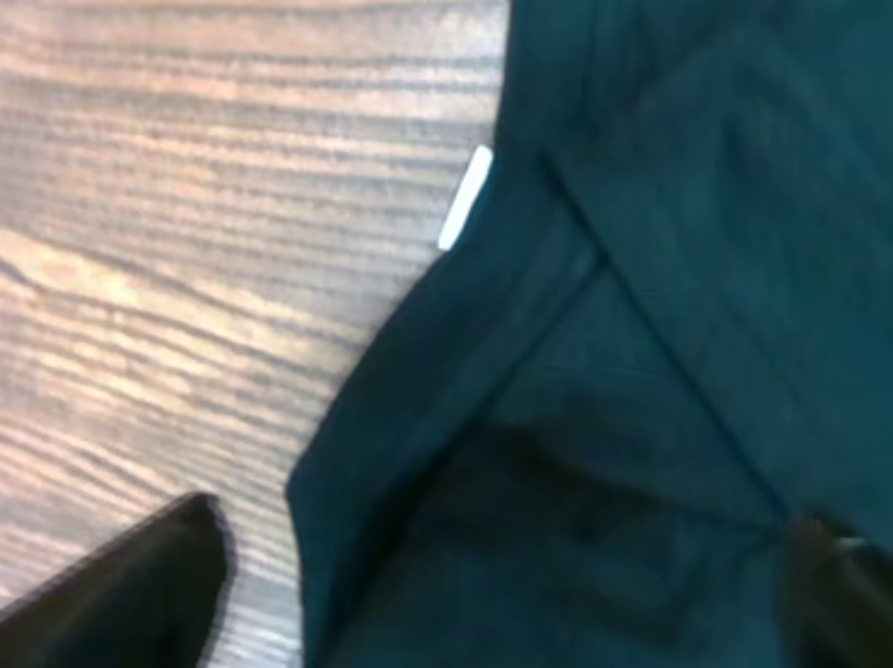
1. Where in the image do you see a small white label, and how far from the camera (in centimetres)? It may not be in the frame, in which case answer 'null'.
(464,198), 20cm
